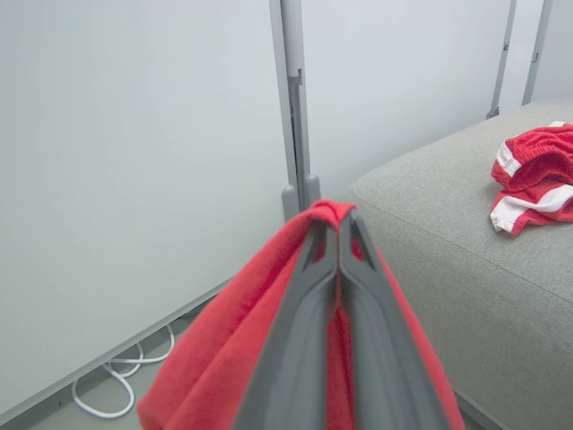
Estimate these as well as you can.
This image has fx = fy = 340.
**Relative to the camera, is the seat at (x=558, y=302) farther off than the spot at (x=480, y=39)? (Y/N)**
N

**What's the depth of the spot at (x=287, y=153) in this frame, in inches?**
It's roughly 30.8 in from the lens.

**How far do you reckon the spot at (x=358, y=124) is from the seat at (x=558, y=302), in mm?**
Around 674 mm.

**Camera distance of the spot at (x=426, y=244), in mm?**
The spot at (x=426, y=244) sits about 438 mm away.

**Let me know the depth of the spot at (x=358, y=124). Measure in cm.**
It's 88.7 cm away.

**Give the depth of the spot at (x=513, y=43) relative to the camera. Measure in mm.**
The spot at (x=513, y=43) sits about 1143 mm away.

